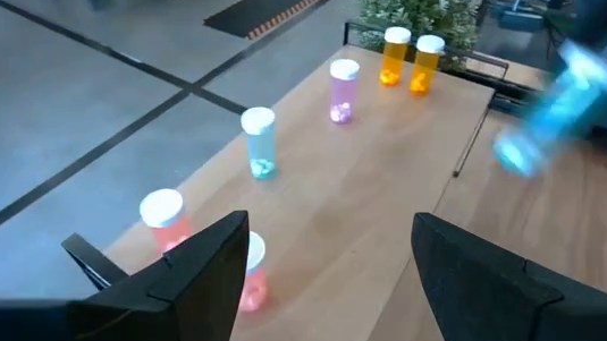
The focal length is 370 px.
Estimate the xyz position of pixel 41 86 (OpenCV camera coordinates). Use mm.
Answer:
(-1545, -495, 2143)

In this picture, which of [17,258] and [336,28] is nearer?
[17,258]

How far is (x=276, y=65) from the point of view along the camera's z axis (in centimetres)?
232.0

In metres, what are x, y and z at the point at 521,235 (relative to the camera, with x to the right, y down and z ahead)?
(0.274, 0.081, 0.459)

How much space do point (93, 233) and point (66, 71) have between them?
1.339 metres

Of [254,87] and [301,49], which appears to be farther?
[301,49]

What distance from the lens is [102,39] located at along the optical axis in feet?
8.361

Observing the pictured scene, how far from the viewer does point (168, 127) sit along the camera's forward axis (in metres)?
1.903

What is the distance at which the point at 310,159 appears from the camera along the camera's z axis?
1.124 feet

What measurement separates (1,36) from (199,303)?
11.144 feet

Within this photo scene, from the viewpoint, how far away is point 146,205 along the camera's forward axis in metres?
0.227

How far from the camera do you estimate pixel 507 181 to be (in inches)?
20.55

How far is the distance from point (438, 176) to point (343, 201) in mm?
91

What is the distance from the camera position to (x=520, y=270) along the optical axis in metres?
0.071

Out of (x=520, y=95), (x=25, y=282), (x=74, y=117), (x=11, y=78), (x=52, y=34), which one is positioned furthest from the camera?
(x=52, y=34)

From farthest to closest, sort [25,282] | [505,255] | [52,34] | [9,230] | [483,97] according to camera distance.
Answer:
[52,34], [9,230], [25,282], [483,97], [505,255]

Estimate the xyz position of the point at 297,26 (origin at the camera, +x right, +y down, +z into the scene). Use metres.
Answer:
(-0.040, -1.061, 2.689)

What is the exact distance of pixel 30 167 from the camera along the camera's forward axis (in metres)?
1.706

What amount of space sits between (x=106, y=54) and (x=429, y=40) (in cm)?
256.7

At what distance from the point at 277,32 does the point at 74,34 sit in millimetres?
1455

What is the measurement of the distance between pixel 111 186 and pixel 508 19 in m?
2.479

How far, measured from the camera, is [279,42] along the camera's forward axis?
8.258 feet

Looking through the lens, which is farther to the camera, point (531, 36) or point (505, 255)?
point (531, 36)
